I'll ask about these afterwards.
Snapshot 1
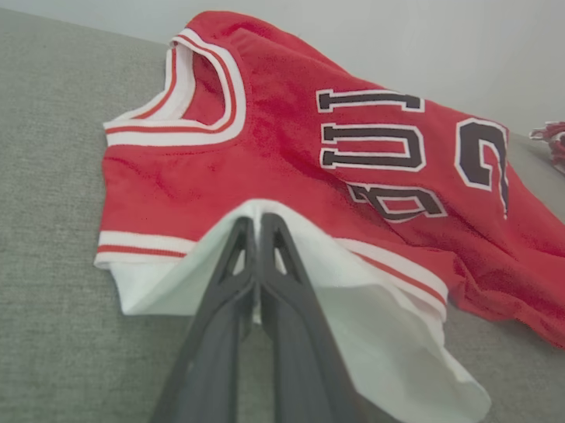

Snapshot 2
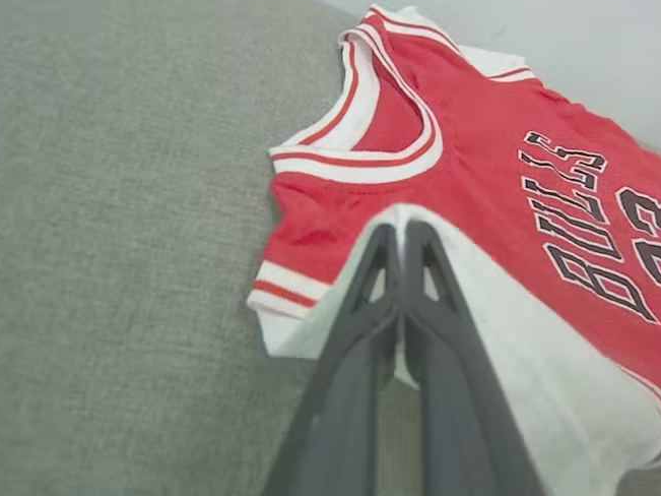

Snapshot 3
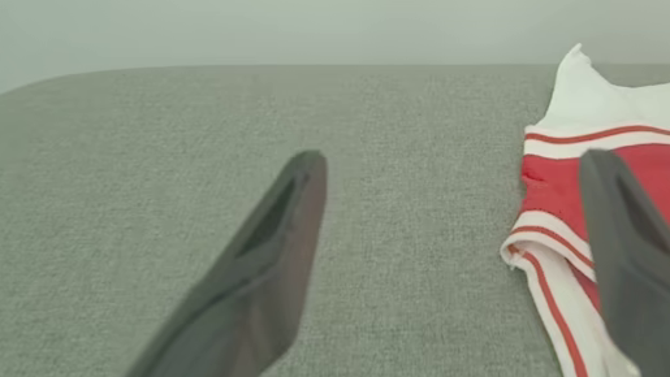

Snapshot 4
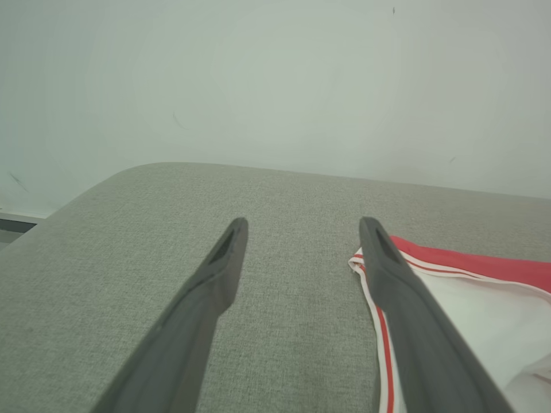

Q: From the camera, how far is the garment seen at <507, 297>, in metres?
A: 0.198
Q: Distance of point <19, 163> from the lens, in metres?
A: 0.724
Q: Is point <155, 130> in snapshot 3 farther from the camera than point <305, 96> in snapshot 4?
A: No
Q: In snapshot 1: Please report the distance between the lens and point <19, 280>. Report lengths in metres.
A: 0.135
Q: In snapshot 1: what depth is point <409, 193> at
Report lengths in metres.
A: 0.207
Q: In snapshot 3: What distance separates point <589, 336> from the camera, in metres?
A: 0.220
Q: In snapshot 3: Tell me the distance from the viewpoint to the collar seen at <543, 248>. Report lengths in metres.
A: 0.250
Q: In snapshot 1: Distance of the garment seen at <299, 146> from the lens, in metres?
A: 0.236
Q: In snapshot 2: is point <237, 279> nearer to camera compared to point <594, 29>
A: Yes
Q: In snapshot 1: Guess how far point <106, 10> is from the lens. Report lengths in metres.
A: 0.477
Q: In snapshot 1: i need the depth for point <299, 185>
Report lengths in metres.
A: 0.227
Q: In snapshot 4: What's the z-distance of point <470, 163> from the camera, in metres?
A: 0.551
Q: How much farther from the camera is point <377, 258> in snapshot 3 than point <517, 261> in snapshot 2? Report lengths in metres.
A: 0.041
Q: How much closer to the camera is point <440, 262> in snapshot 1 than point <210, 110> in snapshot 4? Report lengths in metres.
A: 0.387
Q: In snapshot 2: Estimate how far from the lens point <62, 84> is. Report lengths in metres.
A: 0.214
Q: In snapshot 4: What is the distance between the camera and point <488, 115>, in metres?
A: 0.504
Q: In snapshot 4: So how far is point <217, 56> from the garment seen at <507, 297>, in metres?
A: 0.573
